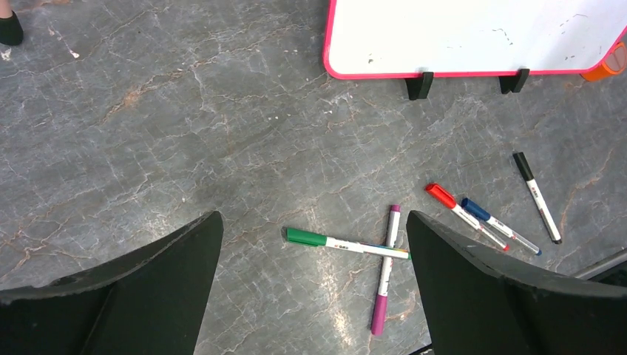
**How far should the hand move laterally to line up with the green marker located at [344, 244] in metres?**
right by 0.028 metres

**How far is it, along the gripper's heading, from the fingertips to the green marker located at [344, 244] in metres?**
0.077 metres

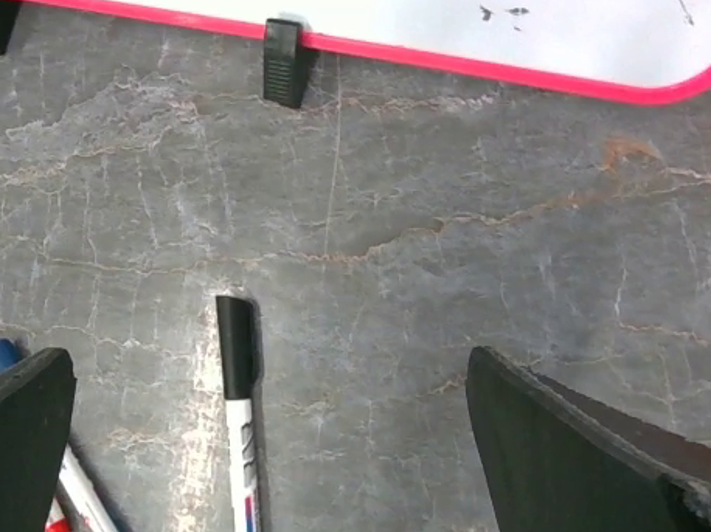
**How far should the hand move laterally to line up with the black marker located at [242, 467] in metres?**
left by 0.012 metres

**How far is it, along the gripper's heading, from the fingertips to the black marker located at [242, 467] in metres?**
0.029 metres

